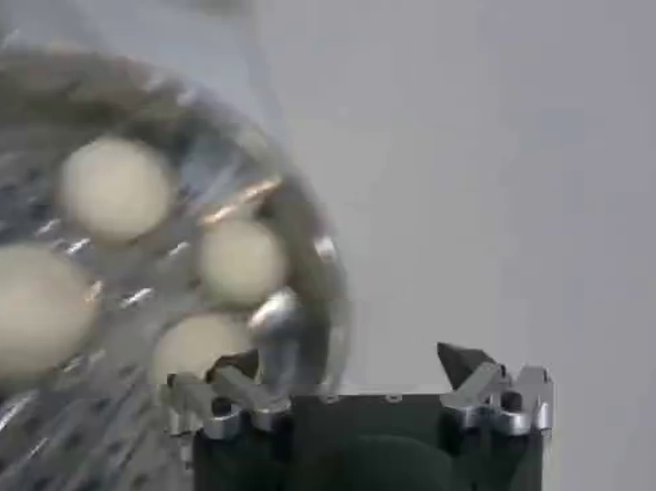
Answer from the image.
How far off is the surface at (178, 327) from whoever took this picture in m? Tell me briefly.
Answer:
Maybe 0.308 m.
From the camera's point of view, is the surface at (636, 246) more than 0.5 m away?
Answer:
No.
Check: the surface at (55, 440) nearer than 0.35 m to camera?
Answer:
Yes.
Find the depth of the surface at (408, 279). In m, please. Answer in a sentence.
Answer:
It's about 0.526 m away.
